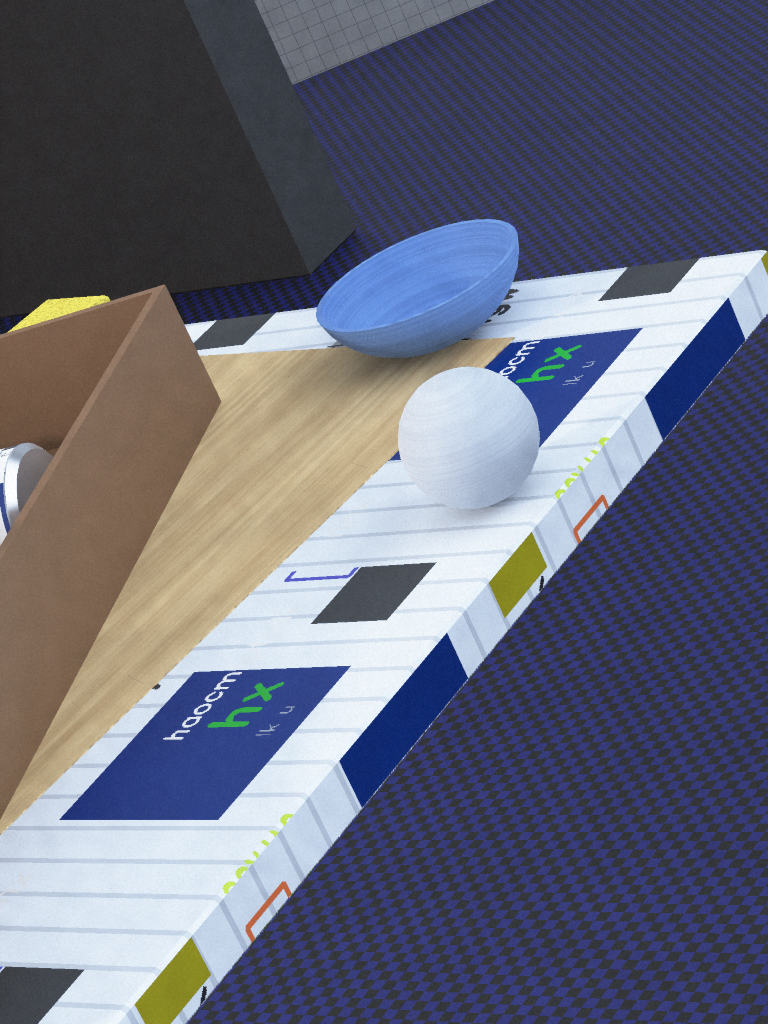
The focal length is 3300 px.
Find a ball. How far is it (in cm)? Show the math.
Location: (468, 437)
Edge pixels: (398, 438), (539, 438)
Apparent span = 539 - 398 = 141 px
Real span ≈ 6.6 cm
Distance from the camera = focal length × real span / apparent span = 3300 × 6.6 / 141 = 154.5 cm
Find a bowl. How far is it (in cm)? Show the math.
Location: (421, 287)
Edge pixels: (329, 334), (518, 253)
Apparent span = √((518 - 329)² + (334 - 253)²) = 206 px
Real span ≈ 10.8 cm
Distance from the camera = focal length × real span / apparent span = 3300 × 10.8 / 206 = 173.0 cm
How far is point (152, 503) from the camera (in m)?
1.702
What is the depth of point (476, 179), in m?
3.866
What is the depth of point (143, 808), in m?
1.436
